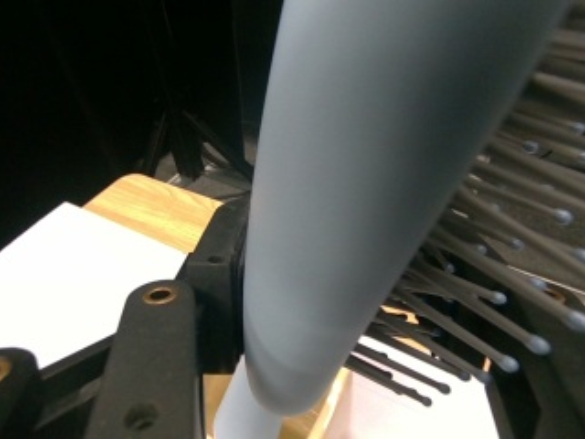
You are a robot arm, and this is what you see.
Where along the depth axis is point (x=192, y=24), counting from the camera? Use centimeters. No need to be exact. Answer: 129 cm
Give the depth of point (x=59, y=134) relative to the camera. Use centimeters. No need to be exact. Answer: 116 cm
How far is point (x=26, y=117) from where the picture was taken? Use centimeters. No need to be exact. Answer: 106 cm
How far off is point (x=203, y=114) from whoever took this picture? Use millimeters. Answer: 1523 mm
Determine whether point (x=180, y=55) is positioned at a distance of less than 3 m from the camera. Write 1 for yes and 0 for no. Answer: 1
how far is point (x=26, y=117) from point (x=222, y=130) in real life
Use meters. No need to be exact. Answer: 0.67 m
